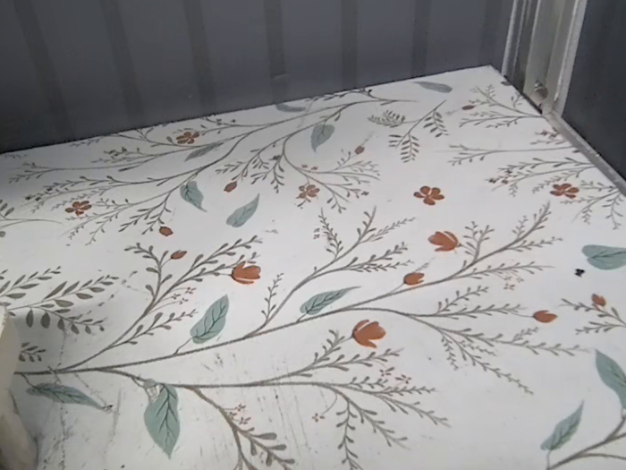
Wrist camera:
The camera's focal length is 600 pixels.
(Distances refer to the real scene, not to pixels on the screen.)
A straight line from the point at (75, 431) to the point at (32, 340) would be 6cm long.
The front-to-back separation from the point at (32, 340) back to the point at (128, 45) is 15cm.
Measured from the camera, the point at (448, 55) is 49cm away.
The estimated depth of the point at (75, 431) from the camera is 24cm.
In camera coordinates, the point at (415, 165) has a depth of 38cm.
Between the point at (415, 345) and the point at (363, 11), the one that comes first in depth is the point at (415, 345).
